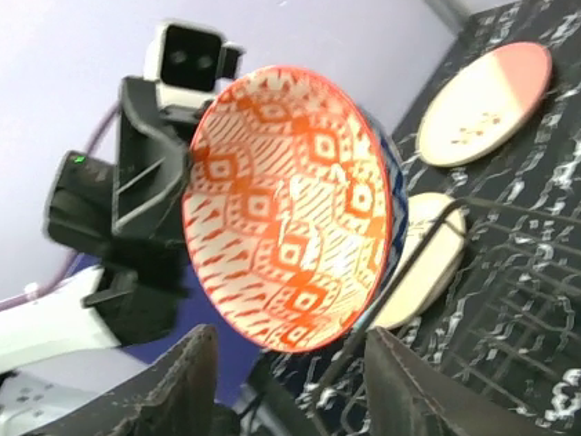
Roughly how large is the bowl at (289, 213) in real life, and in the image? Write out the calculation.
Real span ≈ 10.9 cm
Opposite edges: (270, 68), (305, 350)
Span in the image = √((305 − 270)² + (350 − 68)²) = 284 px
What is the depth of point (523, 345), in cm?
50.3
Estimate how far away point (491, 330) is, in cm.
54.1
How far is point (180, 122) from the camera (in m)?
0.320
